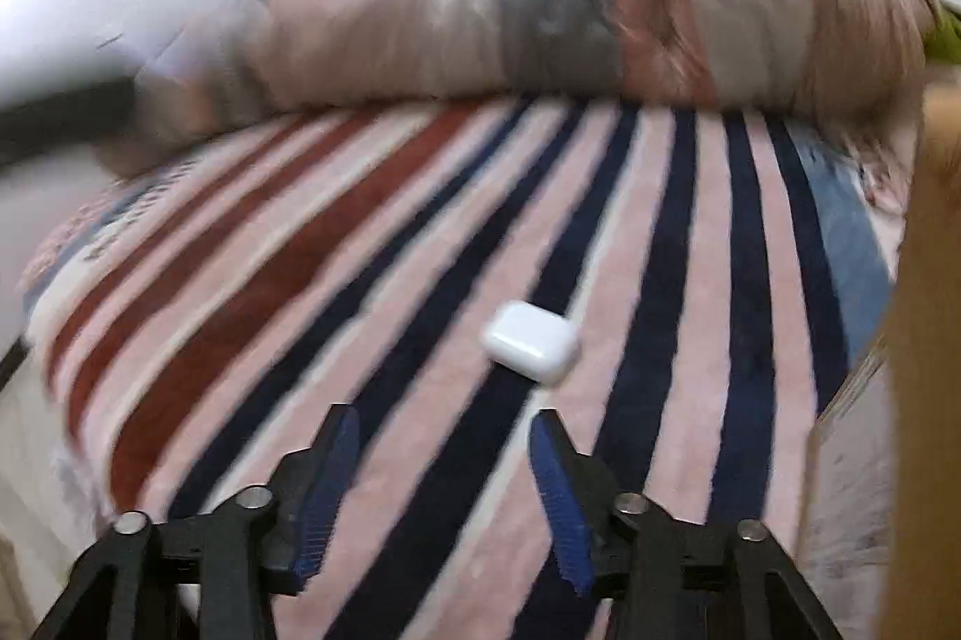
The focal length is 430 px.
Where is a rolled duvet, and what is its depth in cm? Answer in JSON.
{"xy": [579, 12], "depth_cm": 41.1}
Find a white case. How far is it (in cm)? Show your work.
Position in the image: (530, 351)
Edge pixels: (491, 319), (573, 362)
Apparent span = sqrt((573 - 491)^2 + (362 - 319)^2) = 93 px
Physical span ≈ 5.5 cm
Distance = focal length * physical span / apparent span = 430 * 5.5 / 93 = 25.4 cm
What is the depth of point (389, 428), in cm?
23.4
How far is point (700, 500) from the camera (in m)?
0.163
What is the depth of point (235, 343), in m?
0.310
